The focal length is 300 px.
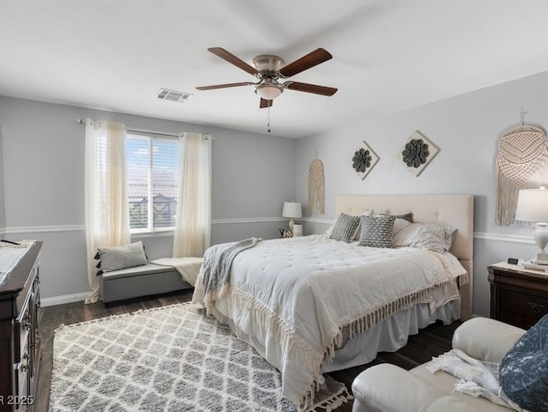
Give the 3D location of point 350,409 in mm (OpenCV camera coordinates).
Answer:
(487, 1293, 1888)

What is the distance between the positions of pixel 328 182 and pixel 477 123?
243cm

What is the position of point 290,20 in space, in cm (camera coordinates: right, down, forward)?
(11, -123, 200)

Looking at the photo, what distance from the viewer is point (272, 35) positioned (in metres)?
2.17

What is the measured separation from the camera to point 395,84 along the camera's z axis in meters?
3.06

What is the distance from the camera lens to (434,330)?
2.97 metres

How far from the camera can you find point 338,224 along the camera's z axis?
13.3 feet

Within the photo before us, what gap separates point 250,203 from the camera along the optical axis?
5.48 m

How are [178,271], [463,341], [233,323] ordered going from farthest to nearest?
[178,271] → [233,323] → [463,341]

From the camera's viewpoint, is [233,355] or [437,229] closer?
[233,355]

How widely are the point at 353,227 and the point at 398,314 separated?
1.42 meters

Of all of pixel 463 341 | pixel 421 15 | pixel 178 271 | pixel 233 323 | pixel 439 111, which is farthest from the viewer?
pixel 178 271

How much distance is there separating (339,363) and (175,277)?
264 centimetres

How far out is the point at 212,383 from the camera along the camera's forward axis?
2.17 m

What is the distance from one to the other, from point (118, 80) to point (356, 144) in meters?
3.26

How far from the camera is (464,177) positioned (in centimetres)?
330

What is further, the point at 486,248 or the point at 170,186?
the point at 170,186

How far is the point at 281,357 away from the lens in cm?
216

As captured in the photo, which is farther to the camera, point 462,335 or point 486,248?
point 486,248

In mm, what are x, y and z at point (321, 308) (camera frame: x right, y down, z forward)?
(324, 695, 2029)

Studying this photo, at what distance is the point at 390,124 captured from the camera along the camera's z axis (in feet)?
13.5

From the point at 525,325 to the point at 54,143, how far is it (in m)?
5.38

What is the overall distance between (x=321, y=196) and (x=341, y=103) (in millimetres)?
1981
